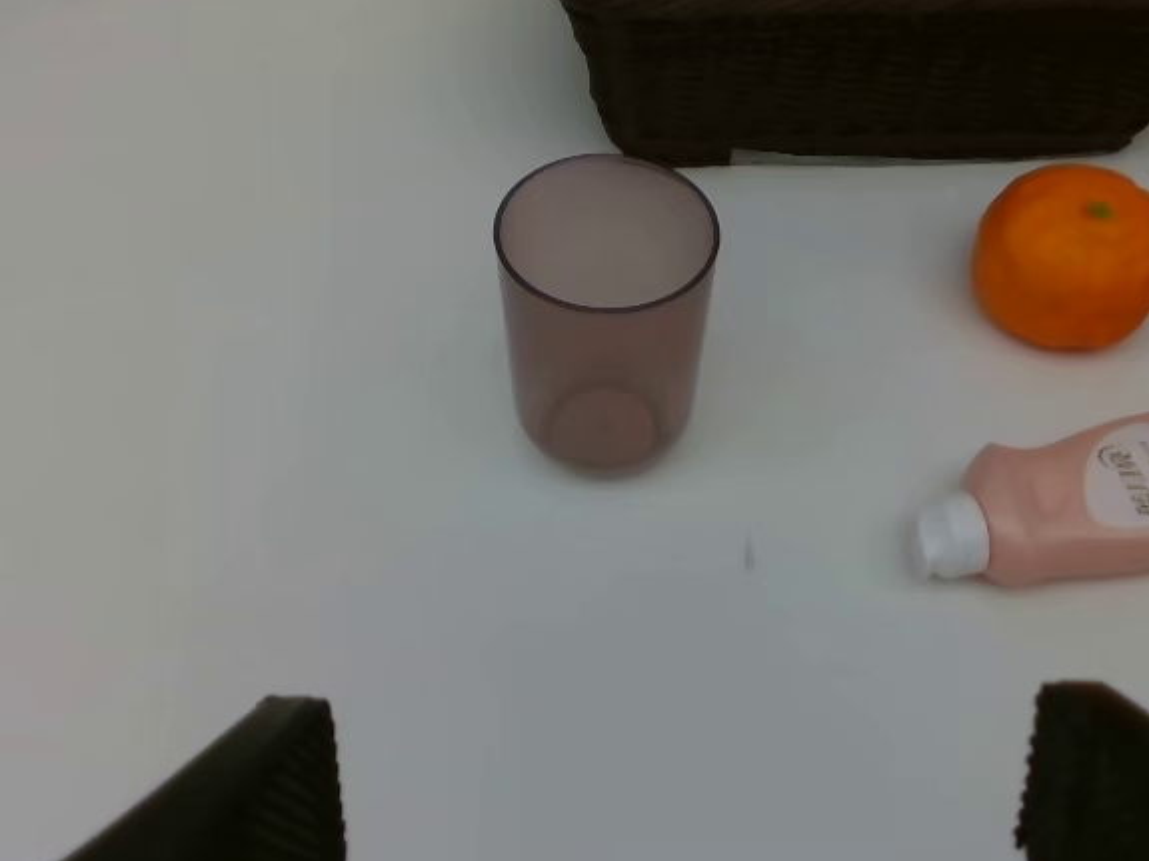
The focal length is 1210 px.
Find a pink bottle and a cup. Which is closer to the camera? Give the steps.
Pink bottle: pixel (1110, 504), depth ~ 40.3 cm
Cup: pixel (604, 310), depth ~ 35.7 cm
Compare the depths: 35.7 < 40.3
Closer to the camera: cup
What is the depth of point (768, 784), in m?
0.377
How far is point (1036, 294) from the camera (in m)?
0.463
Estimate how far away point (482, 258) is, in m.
0.506
